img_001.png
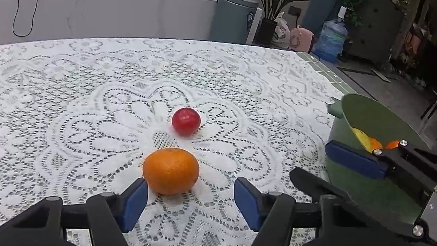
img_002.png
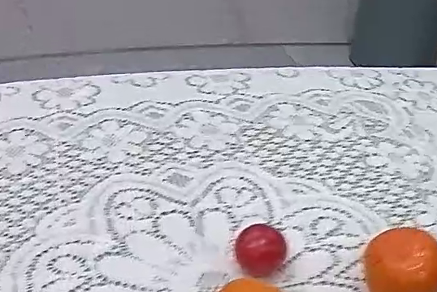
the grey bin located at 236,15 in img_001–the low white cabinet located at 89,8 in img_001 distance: 34.2 inches.
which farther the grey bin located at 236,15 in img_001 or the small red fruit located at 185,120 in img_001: The grey bin.
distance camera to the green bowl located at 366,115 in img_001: 11.8 inches.
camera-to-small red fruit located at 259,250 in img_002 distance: 13.3 inches.
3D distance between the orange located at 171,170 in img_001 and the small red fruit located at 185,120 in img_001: 3.3 inches.
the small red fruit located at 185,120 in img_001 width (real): 1.2 inches.
